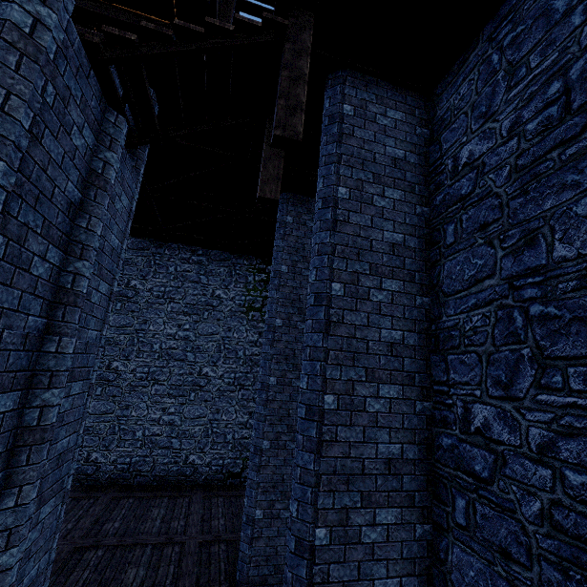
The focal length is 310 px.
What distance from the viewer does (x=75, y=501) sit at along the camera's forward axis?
10089mm

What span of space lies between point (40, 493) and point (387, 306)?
5006mm

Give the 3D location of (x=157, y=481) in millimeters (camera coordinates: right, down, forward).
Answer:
(-5281, 7354, 11948)

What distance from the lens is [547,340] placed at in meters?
2.85

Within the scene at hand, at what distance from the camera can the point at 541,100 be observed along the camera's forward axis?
329 centimetres

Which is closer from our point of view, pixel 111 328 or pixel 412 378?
pixel 412 378

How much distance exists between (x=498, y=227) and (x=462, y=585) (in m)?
4.07

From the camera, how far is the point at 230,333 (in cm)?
1378

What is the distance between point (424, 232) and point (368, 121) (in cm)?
203

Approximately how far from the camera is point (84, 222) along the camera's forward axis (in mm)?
3722

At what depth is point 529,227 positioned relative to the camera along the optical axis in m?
3.21

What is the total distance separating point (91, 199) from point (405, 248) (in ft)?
14.1

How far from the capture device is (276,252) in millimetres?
8667

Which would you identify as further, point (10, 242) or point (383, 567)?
point (383, 567)

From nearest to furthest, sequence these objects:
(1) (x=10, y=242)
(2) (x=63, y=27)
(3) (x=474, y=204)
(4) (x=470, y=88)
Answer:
1. (1) (x=10, y=242)
2. (2) (x=63, y=27)
3. (3) (x=474, y=204)
4. (4) (x=470, y=88)

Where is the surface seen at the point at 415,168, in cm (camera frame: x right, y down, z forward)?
(203, -207, 505)

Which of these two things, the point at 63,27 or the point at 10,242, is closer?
the point at 10,242

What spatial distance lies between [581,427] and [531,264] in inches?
60.7

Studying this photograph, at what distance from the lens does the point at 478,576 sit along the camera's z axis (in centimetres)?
317

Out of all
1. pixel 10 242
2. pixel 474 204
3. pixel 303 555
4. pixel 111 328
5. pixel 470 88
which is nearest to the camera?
pixel 10 242

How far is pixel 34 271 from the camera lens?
302 cm

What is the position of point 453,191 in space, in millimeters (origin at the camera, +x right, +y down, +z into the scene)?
(2346, -1488, 4439)

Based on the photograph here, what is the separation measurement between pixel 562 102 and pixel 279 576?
31.8 feet
